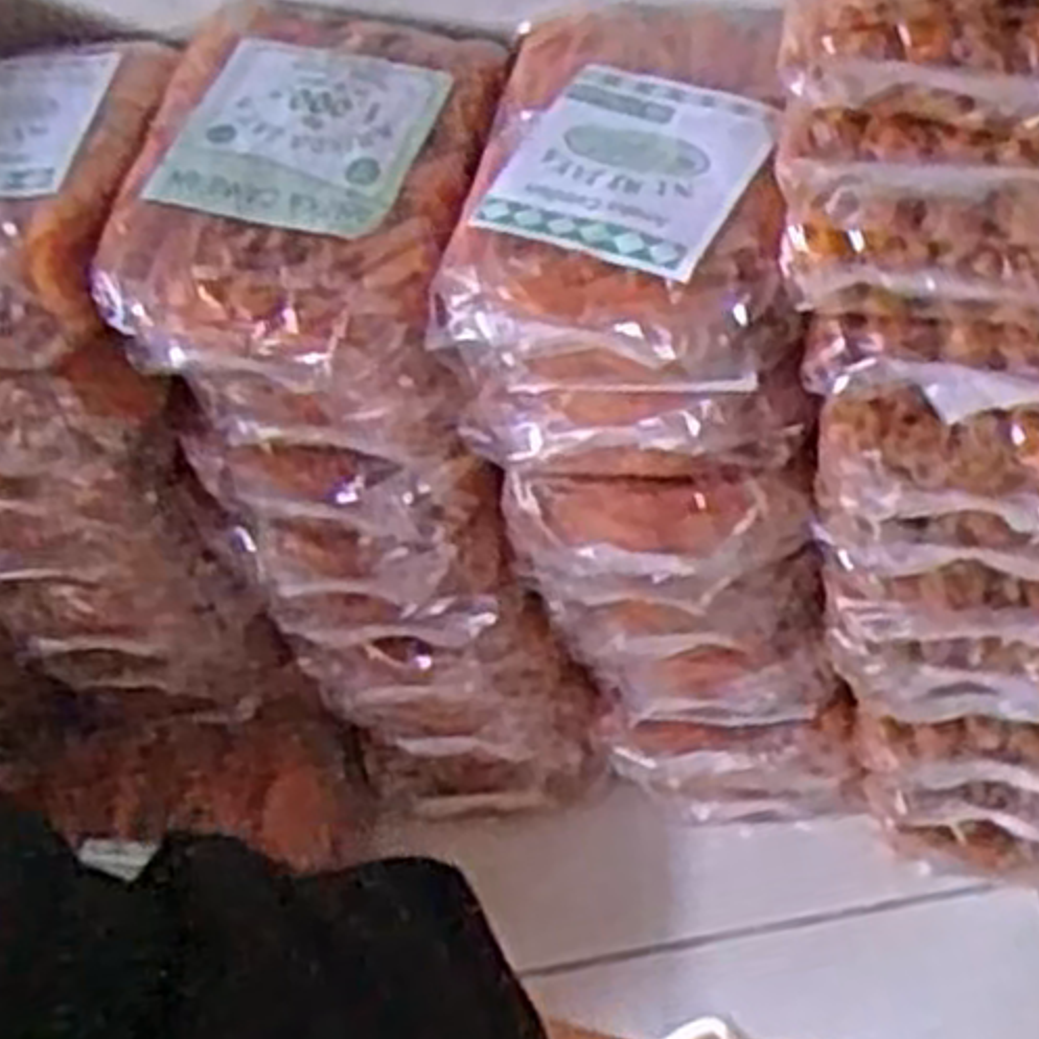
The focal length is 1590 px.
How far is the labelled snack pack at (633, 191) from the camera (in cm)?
65.2
